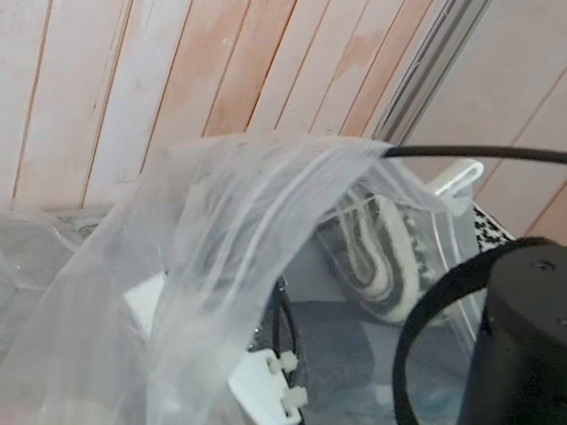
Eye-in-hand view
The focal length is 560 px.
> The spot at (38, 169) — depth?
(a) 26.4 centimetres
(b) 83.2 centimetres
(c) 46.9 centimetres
c
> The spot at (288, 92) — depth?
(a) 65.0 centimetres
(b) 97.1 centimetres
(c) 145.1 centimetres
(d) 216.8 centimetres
a
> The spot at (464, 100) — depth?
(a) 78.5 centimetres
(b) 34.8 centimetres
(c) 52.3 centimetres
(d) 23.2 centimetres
a
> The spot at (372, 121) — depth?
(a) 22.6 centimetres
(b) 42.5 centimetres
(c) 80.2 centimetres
c
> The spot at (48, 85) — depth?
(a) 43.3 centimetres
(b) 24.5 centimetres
a
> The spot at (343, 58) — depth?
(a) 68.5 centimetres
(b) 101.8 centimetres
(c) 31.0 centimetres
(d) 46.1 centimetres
a
